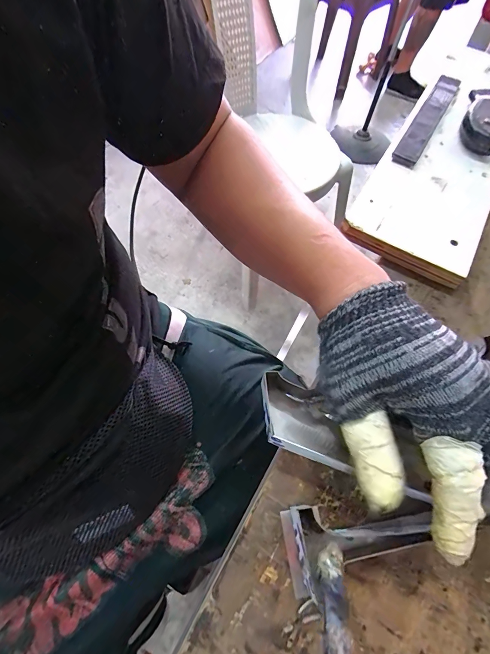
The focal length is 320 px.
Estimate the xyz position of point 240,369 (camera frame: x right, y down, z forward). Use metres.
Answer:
(-0.006, 0.054, 0.410)

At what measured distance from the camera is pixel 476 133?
37.3cm

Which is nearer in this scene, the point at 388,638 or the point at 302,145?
the point at 388,638

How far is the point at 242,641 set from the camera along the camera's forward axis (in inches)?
7.29

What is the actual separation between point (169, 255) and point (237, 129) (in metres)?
1.087

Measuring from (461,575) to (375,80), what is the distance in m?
2.473

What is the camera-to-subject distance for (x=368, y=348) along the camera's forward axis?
19.0 cm

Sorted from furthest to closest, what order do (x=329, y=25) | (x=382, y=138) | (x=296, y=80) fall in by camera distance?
(x=329, y=25), (x=382, y=138), (x=296, y=80)

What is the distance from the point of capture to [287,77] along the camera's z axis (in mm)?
2045

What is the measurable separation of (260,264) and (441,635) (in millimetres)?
274

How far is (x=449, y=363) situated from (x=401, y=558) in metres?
0.130

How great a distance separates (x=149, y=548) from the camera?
1.149ft

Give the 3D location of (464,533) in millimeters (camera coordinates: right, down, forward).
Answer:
(113, 106, 166)

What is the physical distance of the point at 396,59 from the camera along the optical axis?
6.390 feet

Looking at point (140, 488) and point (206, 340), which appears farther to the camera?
point (206, 340)

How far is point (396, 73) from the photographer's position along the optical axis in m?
1.971

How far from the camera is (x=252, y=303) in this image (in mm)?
1204

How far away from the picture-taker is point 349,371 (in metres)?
0.192

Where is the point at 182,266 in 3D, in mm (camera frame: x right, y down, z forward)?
(-252, -245, 1305)

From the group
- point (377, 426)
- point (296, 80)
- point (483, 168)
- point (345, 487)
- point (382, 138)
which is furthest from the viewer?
point (382, 138)

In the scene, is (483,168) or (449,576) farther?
(483,168)

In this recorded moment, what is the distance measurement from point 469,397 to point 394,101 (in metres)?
2.389

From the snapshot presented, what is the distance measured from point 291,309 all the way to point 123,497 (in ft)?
3.280
